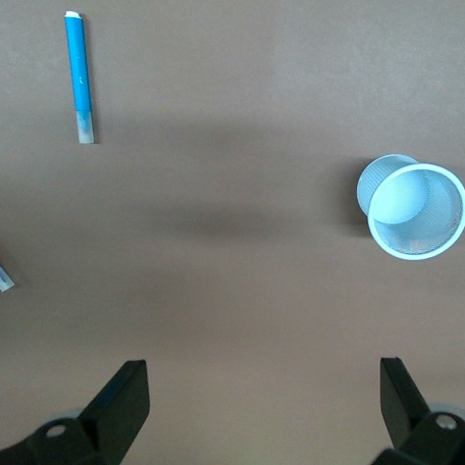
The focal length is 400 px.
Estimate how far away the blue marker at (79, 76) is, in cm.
39.7
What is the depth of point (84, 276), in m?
0.49
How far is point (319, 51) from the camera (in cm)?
40.6
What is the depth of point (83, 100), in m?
0.42
